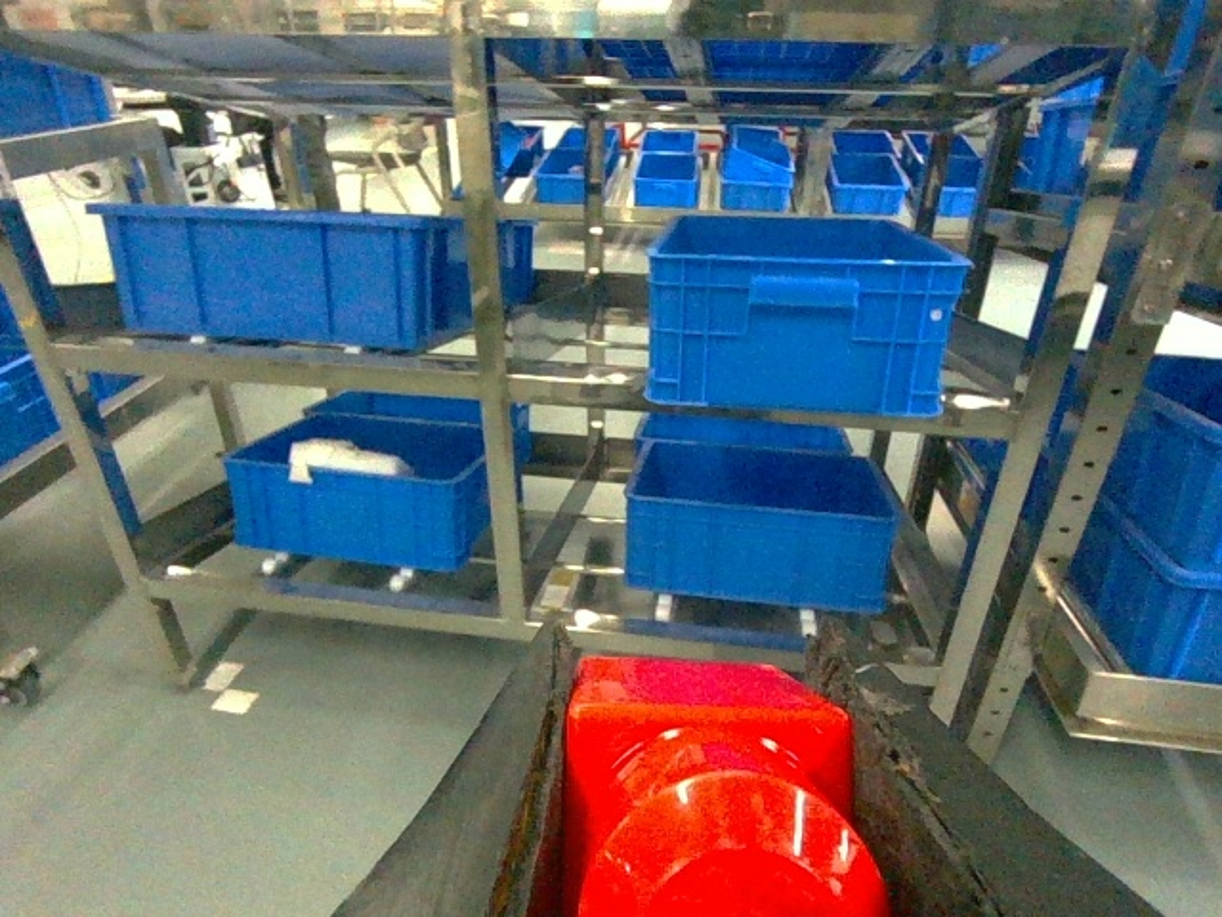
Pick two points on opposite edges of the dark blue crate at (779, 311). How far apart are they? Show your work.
Real span ≈ 30.7 cm
Edges: (651, 305), (950, 320)
Apparent span = √((950 − 651)² + (320 − 305)²) = 299 px
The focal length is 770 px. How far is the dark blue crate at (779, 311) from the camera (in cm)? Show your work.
Distance from the camera = focal length × real span / apparent span = 770 × 30.7 / 299 = 79.1 cm
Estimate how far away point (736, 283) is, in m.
0.779
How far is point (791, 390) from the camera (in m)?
0.826
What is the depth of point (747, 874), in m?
0.064
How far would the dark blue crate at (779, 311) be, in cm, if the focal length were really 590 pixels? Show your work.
Distance from the camera = focal length × real span / apparent span = 590 × 30.7 / 299 = 60.6 cm
